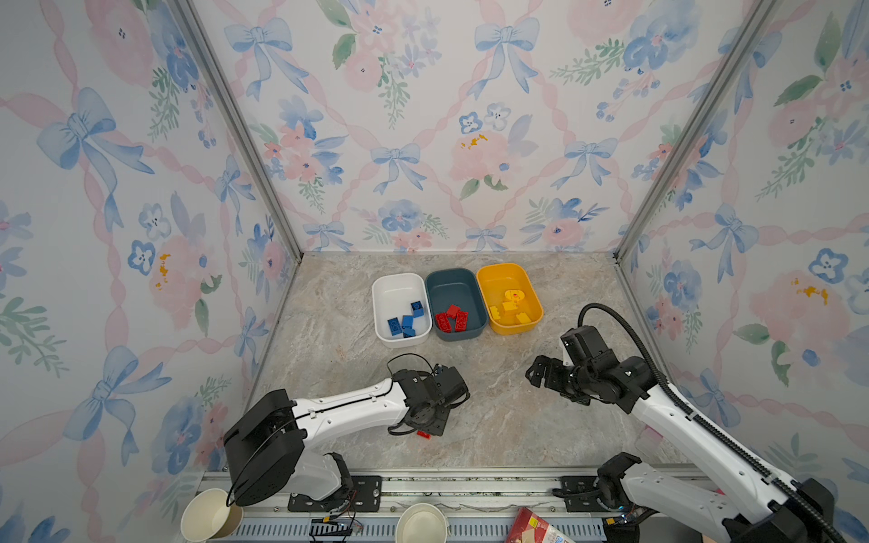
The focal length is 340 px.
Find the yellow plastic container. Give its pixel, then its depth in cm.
(512, 304), 105.2 cm
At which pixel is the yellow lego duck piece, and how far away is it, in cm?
(513, 297), 107.0 cm
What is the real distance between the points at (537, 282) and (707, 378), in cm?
52.0
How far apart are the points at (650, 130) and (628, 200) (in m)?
0.23
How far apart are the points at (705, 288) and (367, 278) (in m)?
0.99
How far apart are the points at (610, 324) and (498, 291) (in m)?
0.36
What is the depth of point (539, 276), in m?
1.17
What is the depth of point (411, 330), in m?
1.01
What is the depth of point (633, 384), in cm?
53.0
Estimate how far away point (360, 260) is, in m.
1.21
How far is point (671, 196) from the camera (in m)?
1.01
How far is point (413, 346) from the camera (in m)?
0.99
